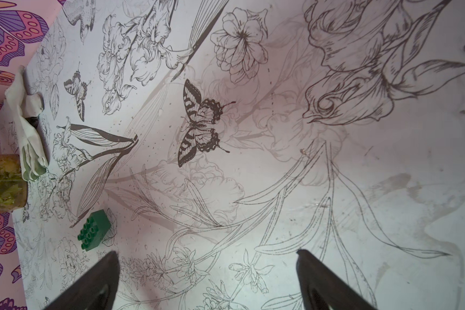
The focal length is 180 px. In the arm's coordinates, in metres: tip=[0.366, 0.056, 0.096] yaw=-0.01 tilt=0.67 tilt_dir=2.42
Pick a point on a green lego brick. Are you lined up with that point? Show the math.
Green lego brick: at (97, 225)
Going straight down, the gripper lands at: (257, 212)
Offset right in the picture ≈ -0.243 m
Offset up in the picture ≈ -0.056 m
Picture right, in the arm's axes = (cos(yaw), sin(yaw)) = (cos(-0.01), sin(-0.01)) = (1.000, -0.010)
Picture up, in the arm's axes = (-sin(yaw), cos(yaw)) = (0.010, 1.000)
Move = offset right × picture right + offset up × picture up = -0.243 × (1.000, -0.010) + (-0.056) × (0.010, 1.000) = (-0.244, -0.054) m
New position = tip + move = (0.366, 0.056) + (-0.244, -0.054) = (0.122, 0.002) m
Length of the move = √((-0.244)² + (-0.054)²) = 0.250 m
Lined up (within 0.02 m)? 0.250 ≥ 0.02, so no
